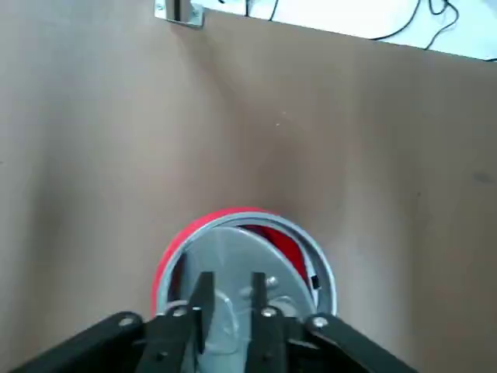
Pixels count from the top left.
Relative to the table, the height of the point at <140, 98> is 0mm.
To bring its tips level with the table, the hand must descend 324mm.
